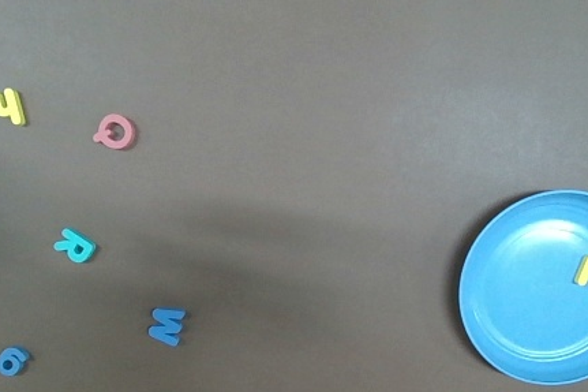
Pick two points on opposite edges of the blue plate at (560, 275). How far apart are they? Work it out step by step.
Real span ≈ 19.6 cm
Edges: (558, 190), (558, 383)
Span in pixels = 383 - 190 = 193 px
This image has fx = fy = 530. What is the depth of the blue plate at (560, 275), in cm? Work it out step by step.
Distance from the camera = focal length · real span / span in pixels = 530 · 19.6 / 193 = 53.8 cm
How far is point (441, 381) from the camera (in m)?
0.56
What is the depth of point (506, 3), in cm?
49.4
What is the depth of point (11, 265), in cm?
53.3
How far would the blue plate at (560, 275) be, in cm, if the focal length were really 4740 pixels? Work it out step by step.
Distance from the camera = focal length · real span / span in pixels = 4740 · 19.6 / 193 = 481.4 cm
